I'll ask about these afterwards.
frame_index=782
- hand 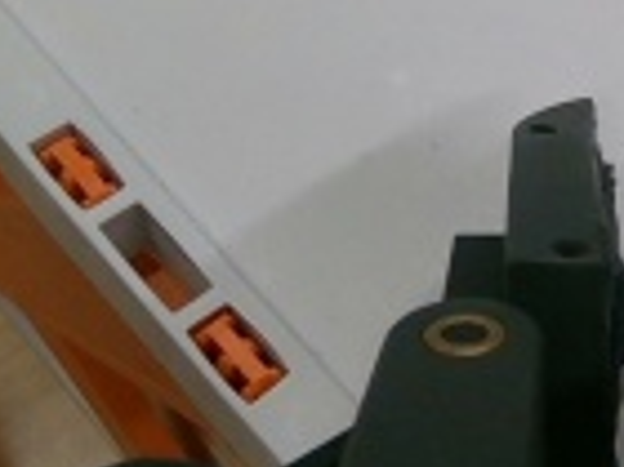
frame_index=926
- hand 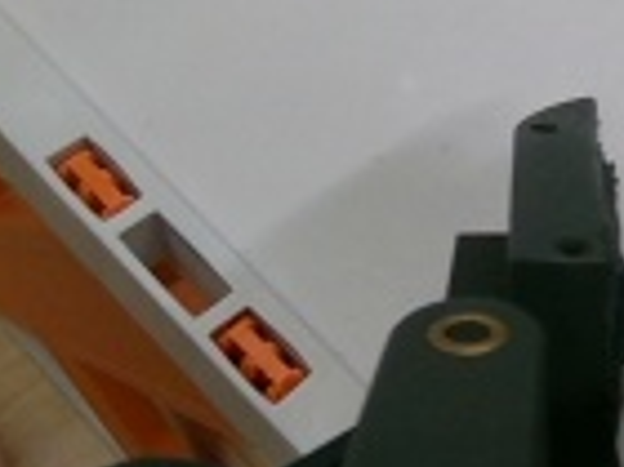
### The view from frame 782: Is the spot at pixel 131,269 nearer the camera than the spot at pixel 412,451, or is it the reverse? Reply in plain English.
The spot at pixel 412,451, it seems.

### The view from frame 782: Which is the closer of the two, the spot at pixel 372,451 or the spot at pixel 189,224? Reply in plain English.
The spot at pixel 372,451 is nearer the lens.

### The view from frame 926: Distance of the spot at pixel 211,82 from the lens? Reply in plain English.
About 10.4 cm.

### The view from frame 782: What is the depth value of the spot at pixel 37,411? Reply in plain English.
Maybe 27.2 cm.

